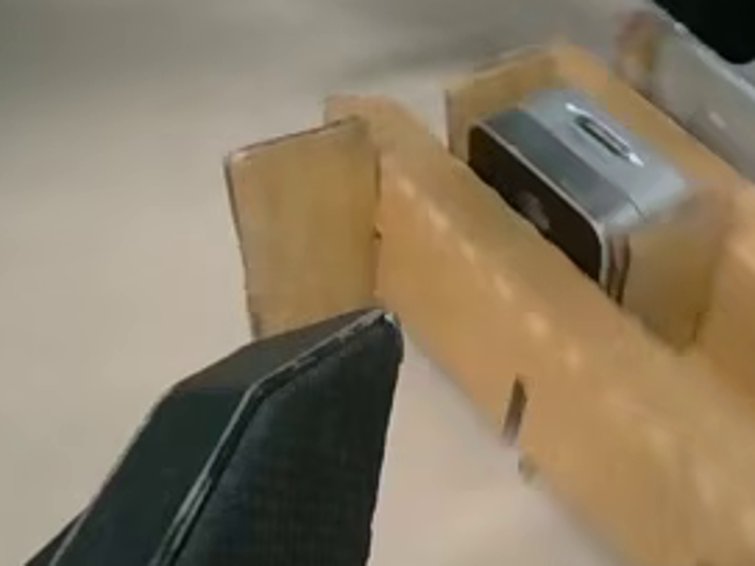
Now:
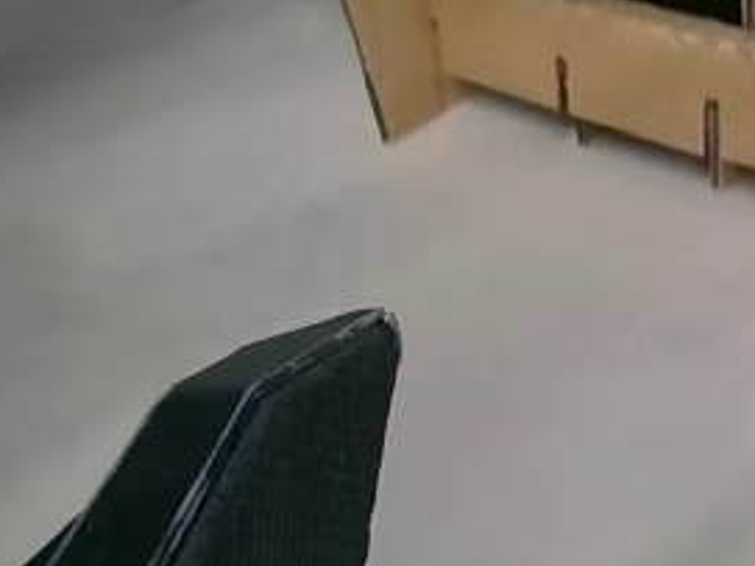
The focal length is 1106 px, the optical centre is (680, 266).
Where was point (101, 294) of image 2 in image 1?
out of view
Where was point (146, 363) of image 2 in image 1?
out of view
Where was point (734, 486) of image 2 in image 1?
out of view
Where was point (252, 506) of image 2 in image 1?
on the gripper
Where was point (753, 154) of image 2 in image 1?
out of view
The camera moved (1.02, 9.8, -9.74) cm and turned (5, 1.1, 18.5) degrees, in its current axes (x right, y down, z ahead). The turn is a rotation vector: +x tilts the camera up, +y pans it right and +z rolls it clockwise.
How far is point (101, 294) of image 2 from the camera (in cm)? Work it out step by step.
Match in image 1: out of view, so can't triangulate
Depth by eye ≈ 25.2 cm
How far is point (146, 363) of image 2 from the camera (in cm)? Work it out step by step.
Match in image 1: out of view, so can't triangulate
Depth by eye ≈ 23.2 cm
